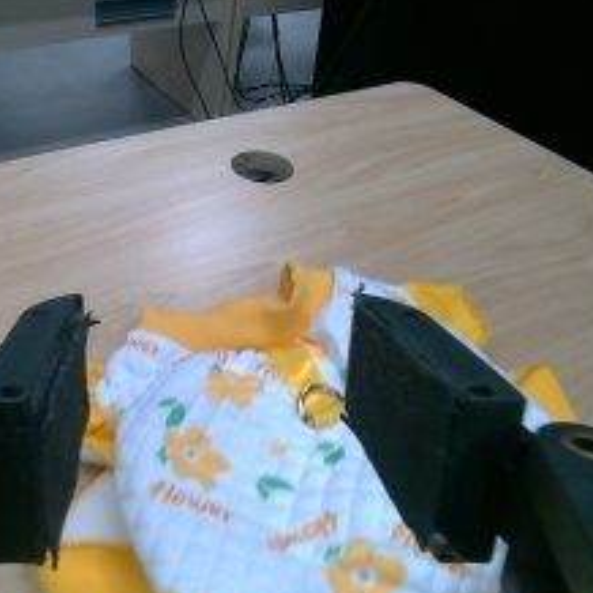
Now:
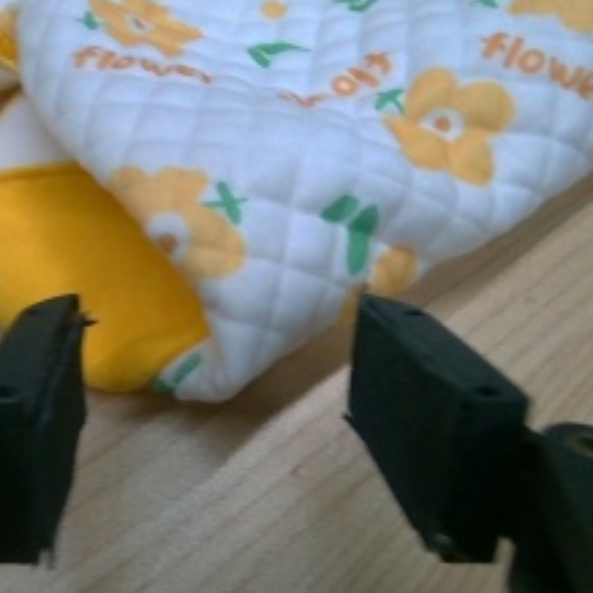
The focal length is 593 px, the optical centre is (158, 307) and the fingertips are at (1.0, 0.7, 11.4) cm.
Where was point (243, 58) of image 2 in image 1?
[252, 491]
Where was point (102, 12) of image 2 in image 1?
[170, 445]
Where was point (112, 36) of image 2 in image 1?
[174, 469]
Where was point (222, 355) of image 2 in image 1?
out of view
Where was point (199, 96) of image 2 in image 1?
[220, 538]
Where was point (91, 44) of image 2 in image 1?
[161, 478]
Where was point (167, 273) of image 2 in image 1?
out of view
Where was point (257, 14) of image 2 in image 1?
[267, 449]
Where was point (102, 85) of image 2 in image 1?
[164, 520]
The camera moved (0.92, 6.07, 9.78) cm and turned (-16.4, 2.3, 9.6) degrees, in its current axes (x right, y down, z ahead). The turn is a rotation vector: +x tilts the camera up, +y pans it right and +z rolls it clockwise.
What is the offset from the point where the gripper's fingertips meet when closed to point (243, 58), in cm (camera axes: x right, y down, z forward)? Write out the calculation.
In image 1: (252, 491)
Lens distortion: small
With the camera's turn undone = (252, 491) rotated by (16.4, -2.3, -9.6) degrees = (238, 301)
Disparity in y = 301 - 58 = 243 px
Pixels from centre = 301 - 307 = -6 px
Depth = (focal length * move down - pixels from centre * move ahead) / disparity = (593 * 6.07 - (-6) * 9.78) / 243 = (3599.51 - (-58.68)) / 243 = 3658.19 / 243 = 15.1 cm
Right of the camera = (x - centre x) * depth / focal length = (243 - 158) * 15.1 / 593 = 2.2 cm
Down from the camera = (y - centre y) * depth / focal length = (58 - 307) * 15.1 / 593 = -6.3 cm
Offset = (right, down, depth) - fingertips = (2.2, -6.3, 15.1) - (1.0, 0.7, 11.4) = (1.2, -7.0, 3.7) cm
Between the fingers? no
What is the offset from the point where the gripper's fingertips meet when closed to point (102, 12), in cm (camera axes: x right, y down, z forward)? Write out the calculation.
In image 1: (170, 445)
Lens distortion: small
With the camera's turn undone = (170, 445) rotated by (16.4, -2.3, -9.6) degrees = (154, 272)
Disparity in y = 272 - 12 = 260 px
Pixels from centre = 272 - 307 = -35 px
Depth = (focal length * move down - pixels from centre * move ahead) / disparity = (593 * 6.07 - (-35) * 9.78) / 260 = (3599.51 - (-342.3)) / 260 = 3941.81 / 260 = 15.2 cm
Right of the camera = (x - centre x) * depth / focal length = (102 - 158) * 15.2 / 593 = -1.4 cm
Down from the camera = (y - centre y) * depth / focal length = (12 - 307) * 15.2 / 593 = -7.6 cm
Offset = (right, down, depth) - fingertips = (-1.4, -7.6, 15.2) - (1.0, 0.7, 11.4) = (-2.4, -8.3, 3.8) cm
Between the fingers? no
